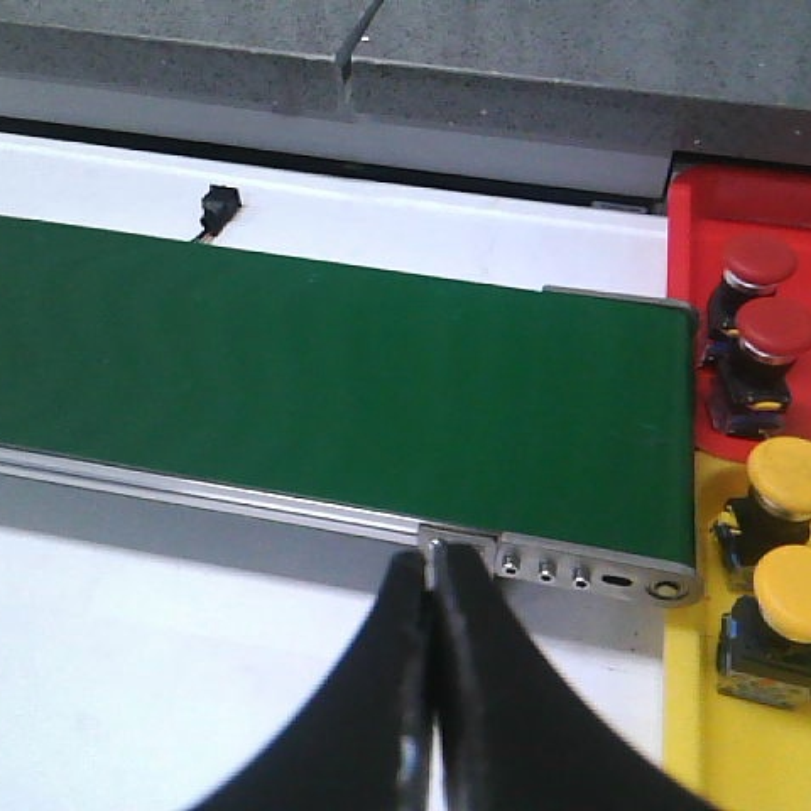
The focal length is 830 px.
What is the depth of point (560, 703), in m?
0.075
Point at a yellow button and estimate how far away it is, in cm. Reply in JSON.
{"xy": [808, 595], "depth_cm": 30.2}
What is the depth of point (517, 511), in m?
0.340
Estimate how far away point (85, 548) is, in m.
0.410
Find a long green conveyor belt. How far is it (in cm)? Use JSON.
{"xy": [458, 404], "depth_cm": 37.9}
